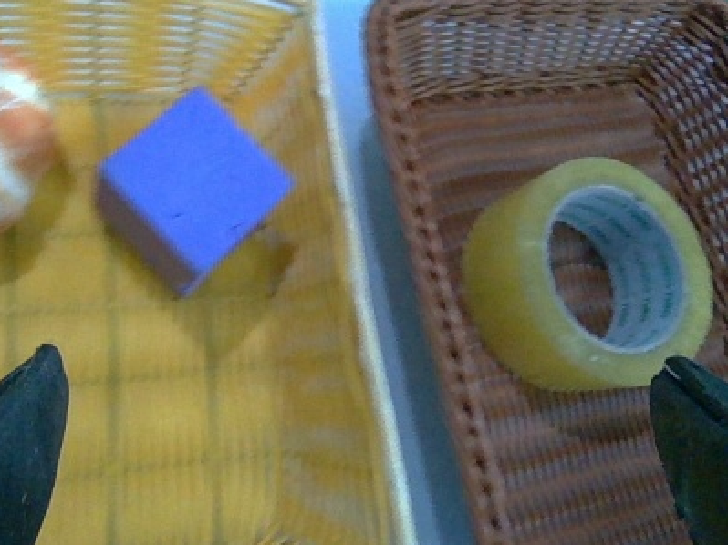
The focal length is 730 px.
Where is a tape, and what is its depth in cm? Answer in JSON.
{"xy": [524, 327], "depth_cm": 32.7}
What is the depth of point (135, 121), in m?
0.36
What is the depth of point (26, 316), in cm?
31.7
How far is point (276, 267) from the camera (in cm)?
35.0
